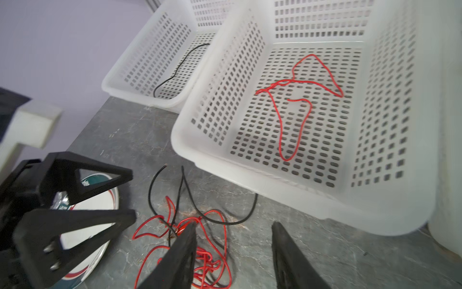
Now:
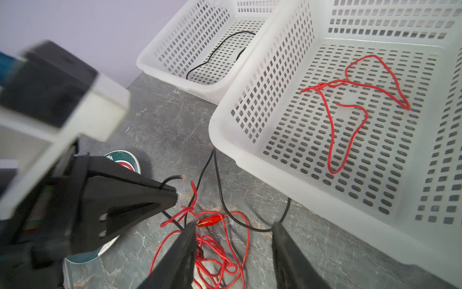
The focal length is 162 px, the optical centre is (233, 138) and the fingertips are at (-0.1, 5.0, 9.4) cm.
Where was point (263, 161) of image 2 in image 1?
[229, 161]
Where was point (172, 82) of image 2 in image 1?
[137, 101]
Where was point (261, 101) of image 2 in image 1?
[221, 106]
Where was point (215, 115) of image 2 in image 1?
[176, 126]
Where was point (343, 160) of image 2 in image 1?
[296, 147]
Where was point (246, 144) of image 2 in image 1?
[212, 147]
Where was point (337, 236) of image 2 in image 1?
[297, 214]
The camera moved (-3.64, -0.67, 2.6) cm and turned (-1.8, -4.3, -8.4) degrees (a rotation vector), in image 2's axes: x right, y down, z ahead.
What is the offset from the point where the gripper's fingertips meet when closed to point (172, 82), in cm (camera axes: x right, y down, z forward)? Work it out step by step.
Match in image 1: (137, 101)
Lens distortion: small
Without the rotation = (137, 101) rotated by (1.8, 4.3, 8.4) degrees = (158, 85)
Disparity in x = 158 − 172 = -14 px
Pixels from centre = 158 − 233 = -75 px
Depth = (focal length × move right − pixels from centre × move ahead) ÷ disparity = (162 × (-3.64) − (-75) × 2.6) ÷ (-14) = (-589.68 − (-195)) ÷ (-14) = -394.68 ÷ (-14) = 28.2 cm
Right of the camera ≈ -10.6 cm
Down from the camera ≈ -9.1 cm
Offset = (right, down, depth) − fingertips = (-10.6, -9.1, 28.2) − (-0.1, 5.0, 9.4) = (-10.5, -14.1, 18.8) cm
Between the fingers? no
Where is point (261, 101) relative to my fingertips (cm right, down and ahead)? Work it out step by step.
Match in image 1: (221, 106)
Lens distortion: small
Without the rotation = (221, 106) rotated by (1.8, 4.3, 8.4) degrees = (238, 100)
Disparity in x = 238 − 261 = -23 px
Pixels from centre = 238 − 233 = 5 px
Depth = (focal length × move right − pixels from centre × move ahead) ÷ disparity = (162 × (-3.64) − 5 × 2.6) ÷ (-23) = (-589.68 − 13) ÷ (-23) = -602.68 ÷ (-23) = 26.2 cm
Right of the camera ≈ 4.6 cm
Down from the camera ≈ -5.7 cm
Offset = (right, down, depth) − fingertips = (4.6, -5.7, 26.2) − (-0.1, 5.0, 9.4) = (4.7, -10.7, 16.8) cm
Between the fingers? no
